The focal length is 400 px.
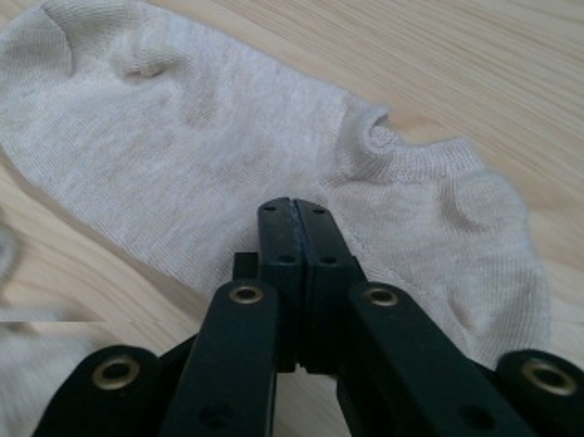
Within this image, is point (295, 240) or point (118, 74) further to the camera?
point (118, 74)

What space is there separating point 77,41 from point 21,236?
0.192 feet

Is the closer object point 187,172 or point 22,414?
point 22,414

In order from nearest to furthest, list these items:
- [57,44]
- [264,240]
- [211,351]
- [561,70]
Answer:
[211,351] < [264,240] < [57,44] < [561,70]

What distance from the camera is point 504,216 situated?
10.5cm

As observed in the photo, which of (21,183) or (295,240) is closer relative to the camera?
(295,240)

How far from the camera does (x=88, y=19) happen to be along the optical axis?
0.108m

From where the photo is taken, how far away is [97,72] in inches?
4.46

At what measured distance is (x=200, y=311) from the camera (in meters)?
0.093

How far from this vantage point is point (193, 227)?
0.094 m

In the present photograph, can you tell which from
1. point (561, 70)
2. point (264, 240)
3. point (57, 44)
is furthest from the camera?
point (561, 70)

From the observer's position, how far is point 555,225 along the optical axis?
12.9 centimetres

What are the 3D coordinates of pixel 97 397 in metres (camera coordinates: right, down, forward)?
(-0.026, 0.024, 0.051)

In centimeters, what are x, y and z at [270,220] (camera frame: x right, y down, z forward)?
(-0.5, 0.0, 9.0)

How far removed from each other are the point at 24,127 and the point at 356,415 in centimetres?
10.5

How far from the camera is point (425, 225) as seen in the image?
0.103 m

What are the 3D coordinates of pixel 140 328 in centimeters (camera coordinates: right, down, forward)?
(-3.9, 2.8, 9.9)

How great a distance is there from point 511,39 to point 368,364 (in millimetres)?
158

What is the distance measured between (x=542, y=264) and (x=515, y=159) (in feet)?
0.124

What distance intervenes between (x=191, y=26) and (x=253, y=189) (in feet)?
0.196

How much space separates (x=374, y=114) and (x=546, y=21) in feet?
0.370

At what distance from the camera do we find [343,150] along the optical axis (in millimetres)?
108

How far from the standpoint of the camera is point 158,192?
0.319 feet
